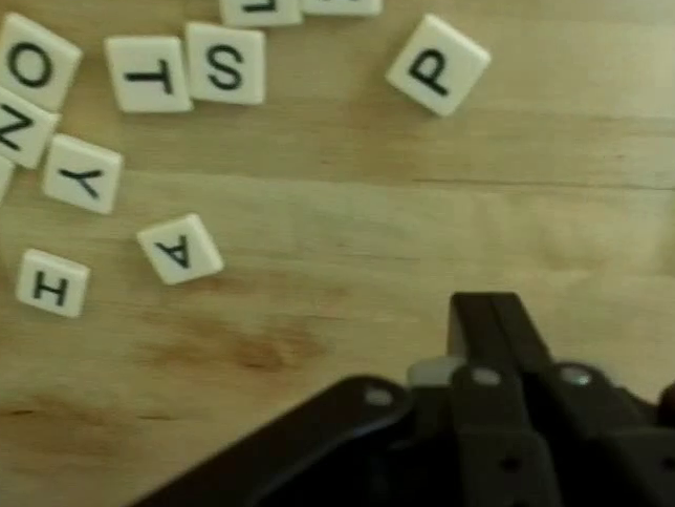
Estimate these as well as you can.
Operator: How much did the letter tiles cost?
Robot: Can't tell from the photo.
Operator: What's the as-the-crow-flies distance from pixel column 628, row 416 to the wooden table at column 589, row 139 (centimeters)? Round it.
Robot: 10 centimeters.
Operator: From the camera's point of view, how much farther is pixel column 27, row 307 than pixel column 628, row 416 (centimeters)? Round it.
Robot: 13 centimeters.
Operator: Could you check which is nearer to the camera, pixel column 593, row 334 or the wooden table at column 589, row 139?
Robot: The wooden table at column 589, row 139.
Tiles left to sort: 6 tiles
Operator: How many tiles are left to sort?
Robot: 6 tiles
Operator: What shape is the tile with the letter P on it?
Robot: It is roughly square with rounded corners.
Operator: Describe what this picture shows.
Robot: Several cream-coloured letter tiles lie scattered on a light wooden surface, with a dark gripper reaching in from the bottom.
